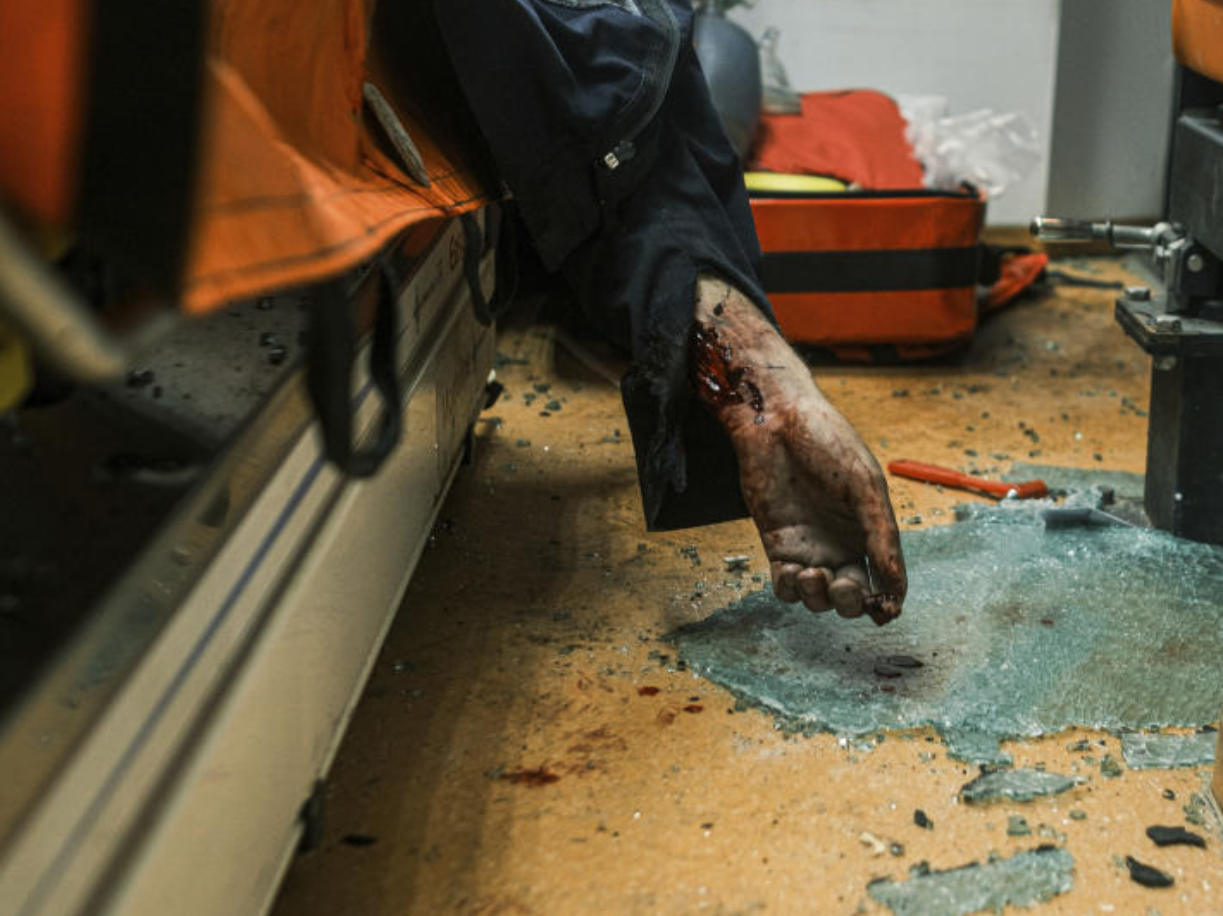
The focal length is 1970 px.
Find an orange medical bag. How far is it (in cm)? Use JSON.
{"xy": [884, 269], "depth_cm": 253.5}
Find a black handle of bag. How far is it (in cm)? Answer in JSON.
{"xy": [341, 374], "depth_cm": 120.0}
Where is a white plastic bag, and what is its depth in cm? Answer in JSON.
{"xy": [970, 145], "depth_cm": 315.0}
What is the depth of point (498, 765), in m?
1.612
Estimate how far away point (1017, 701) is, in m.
1.694
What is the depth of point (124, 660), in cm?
114.2
